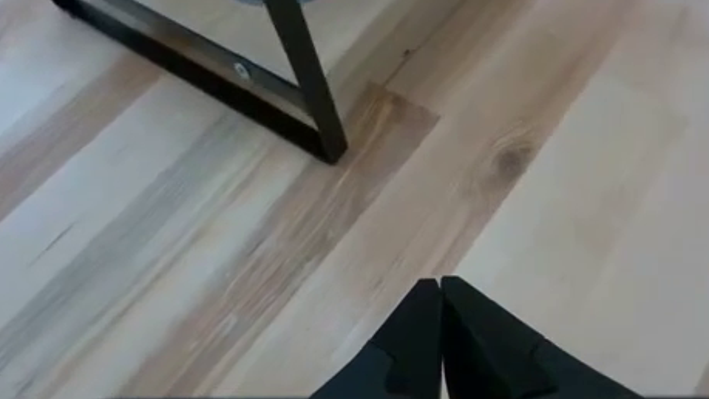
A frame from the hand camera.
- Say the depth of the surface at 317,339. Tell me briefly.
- Close to 18.2 centimetres.
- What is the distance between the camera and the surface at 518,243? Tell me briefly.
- Approximately 18.6 centimetres.
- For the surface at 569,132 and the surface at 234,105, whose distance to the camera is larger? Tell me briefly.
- Farther: the surface at 234,105
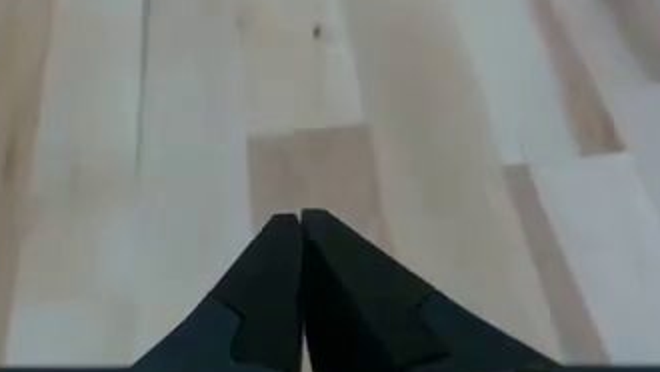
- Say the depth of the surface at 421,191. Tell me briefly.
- Close to 23.4 centimetres.
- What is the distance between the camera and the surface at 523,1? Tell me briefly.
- Approximately 27.5 centimetres.
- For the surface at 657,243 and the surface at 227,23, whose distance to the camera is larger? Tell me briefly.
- Farther: the surface at 227,23
